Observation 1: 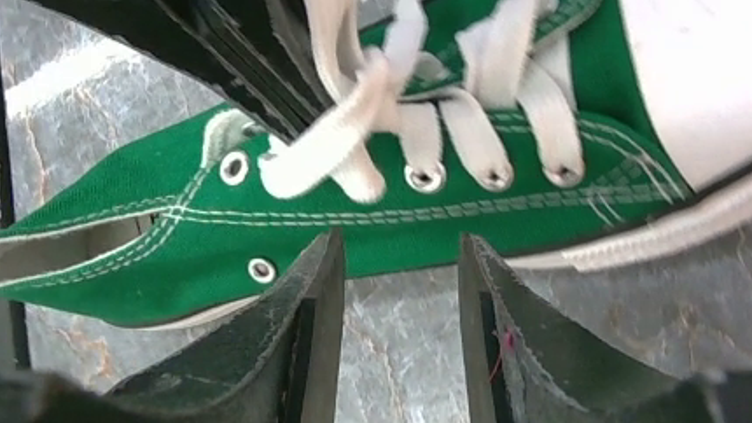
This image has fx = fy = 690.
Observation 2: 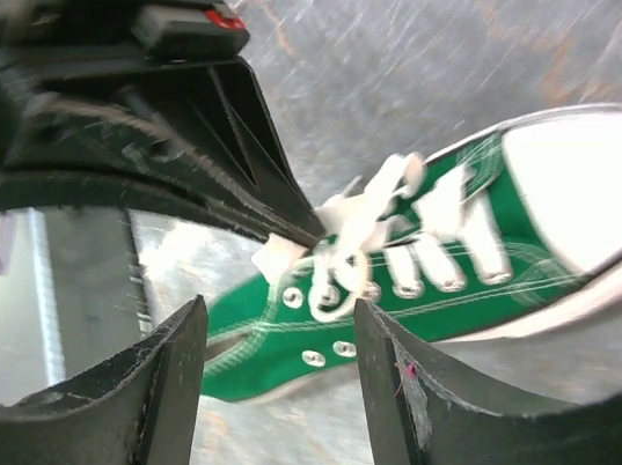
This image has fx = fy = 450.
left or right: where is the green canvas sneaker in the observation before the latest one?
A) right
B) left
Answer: A)
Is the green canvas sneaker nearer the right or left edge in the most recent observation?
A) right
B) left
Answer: A)
